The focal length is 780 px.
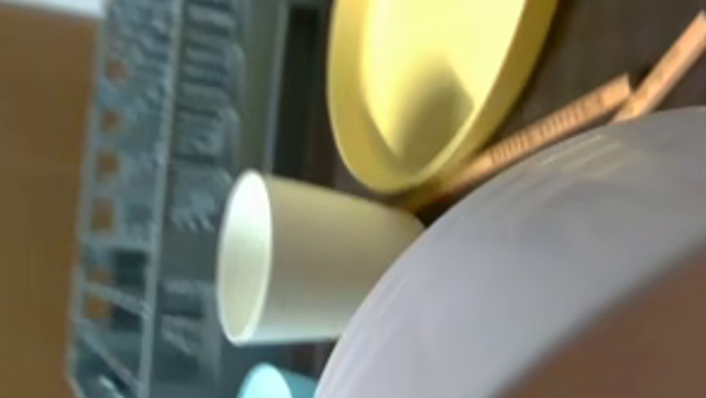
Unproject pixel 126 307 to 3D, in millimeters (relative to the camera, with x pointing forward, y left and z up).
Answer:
(899, 269, -128)

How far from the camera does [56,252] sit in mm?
1069

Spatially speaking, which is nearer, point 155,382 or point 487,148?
point 487,148

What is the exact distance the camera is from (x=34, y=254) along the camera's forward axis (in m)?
1.06

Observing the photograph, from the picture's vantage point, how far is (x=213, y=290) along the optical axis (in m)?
0.47

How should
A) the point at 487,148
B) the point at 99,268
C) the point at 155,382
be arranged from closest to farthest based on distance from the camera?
the point at 487,148
the point at 155,382
the point at 99,268

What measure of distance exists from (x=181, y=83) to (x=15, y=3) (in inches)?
28.23

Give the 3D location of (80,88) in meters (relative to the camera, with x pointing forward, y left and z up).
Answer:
(1.098, 0.387, 0.156)

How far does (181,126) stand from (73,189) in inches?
26.46

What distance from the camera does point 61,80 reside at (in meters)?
1.09

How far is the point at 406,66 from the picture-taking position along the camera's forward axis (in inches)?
15.90

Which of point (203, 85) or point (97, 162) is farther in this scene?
point (97, 162)

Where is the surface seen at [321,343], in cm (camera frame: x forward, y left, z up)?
(45.6, 1.9, -8.6)

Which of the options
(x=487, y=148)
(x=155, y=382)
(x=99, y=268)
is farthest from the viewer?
(x=99, y=268)

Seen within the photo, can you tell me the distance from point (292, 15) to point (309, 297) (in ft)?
0.79

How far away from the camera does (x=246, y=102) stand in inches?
19.36

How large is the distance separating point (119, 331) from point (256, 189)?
602 mm

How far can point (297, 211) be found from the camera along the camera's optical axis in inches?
12.69

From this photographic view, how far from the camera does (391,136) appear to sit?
0.41 m

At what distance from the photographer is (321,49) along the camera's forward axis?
0.51 meters

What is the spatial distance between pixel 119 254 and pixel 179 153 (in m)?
0.47

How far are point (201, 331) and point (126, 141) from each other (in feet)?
1.65

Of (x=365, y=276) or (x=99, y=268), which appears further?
(x=99, y=268)
